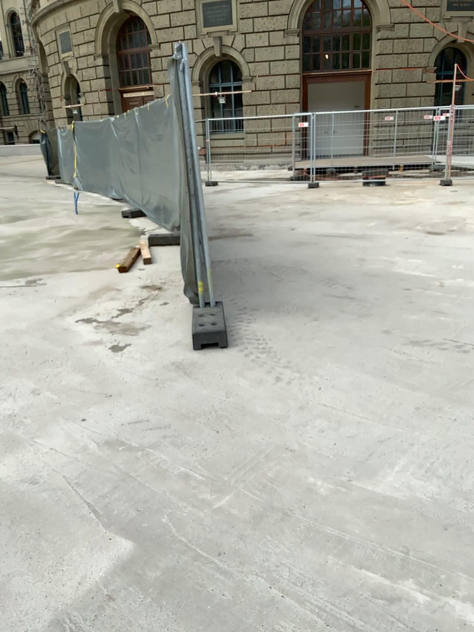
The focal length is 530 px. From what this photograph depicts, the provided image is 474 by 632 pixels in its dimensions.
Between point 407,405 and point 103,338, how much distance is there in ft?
7.27

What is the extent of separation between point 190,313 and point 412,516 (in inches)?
96.0

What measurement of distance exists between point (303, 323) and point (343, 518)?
217 centimetres

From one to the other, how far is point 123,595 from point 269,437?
1081 mm

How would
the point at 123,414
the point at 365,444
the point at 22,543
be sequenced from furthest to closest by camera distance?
the point at 123,414 > the point at 365,444 > the point at 22,543

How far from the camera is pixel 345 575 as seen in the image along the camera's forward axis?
1.79 m

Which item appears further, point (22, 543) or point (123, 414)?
point (123, 414)

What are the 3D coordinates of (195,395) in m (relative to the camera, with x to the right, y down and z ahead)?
(-0.25, 0.47, 3.07)

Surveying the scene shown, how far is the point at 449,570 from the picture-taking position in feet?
5.91

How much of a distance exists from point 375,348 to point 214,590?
223 cm

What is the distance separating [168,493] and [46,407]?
109 cm

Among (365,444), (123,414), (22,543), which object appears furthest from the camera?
(123,414)

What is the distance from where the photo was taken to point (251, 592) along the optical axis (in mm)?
1740

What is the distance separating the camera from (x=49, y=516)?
6.98 ft

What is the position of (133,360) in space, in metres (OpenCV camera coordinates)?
(-0.70, 0.31, 3.54)

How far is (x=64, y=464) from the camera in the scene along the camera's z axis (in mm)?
2451

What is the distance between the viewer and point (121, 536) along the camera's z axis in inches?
79.1

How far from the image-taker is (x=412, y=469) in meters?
2.34

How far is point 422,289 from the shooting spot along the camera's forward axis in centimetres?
485

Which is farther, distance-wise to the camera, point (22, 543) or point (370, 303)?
point (370, 303)

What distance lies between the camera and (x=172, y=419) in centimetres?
281

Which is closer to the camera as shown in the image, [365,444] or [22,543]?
[22,543]

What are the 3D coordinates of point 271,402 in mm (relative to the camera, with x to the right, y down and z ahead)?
(188, 495, 2963)
